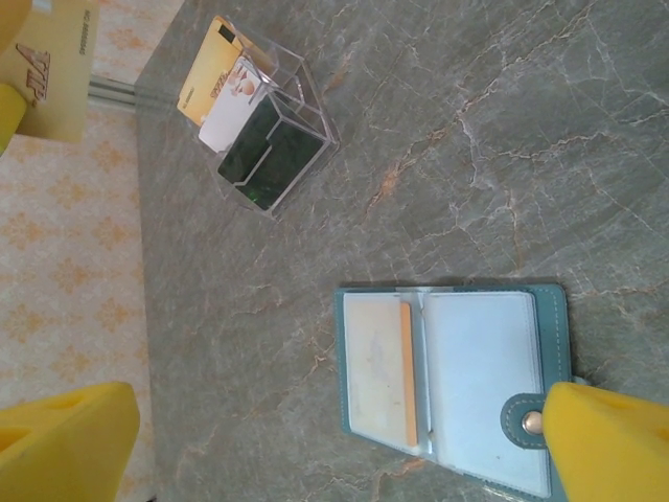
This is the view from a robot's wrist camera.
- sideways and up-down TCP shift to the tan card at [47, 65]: 167 millimeters left, 65 millimeters up
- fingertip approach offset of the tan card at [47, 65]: 185 millimeters
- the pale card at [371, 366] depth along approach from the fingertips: 138 millimeters
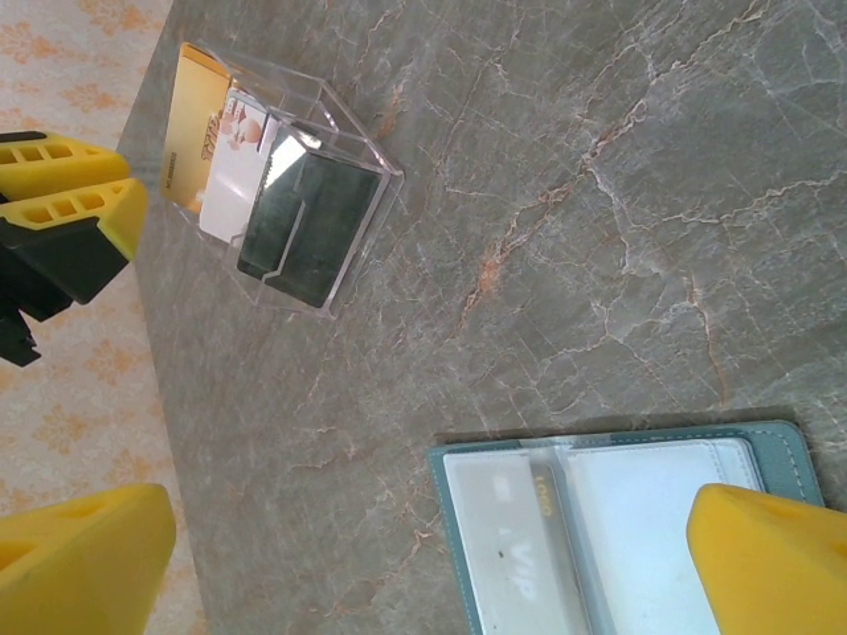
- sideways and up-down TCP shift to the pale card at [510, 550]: 34 millimeters right, 114 millimeters down
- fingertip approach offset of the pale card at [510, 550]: 84 millimeters
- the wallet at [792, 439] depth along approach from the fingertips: 45 millimeters
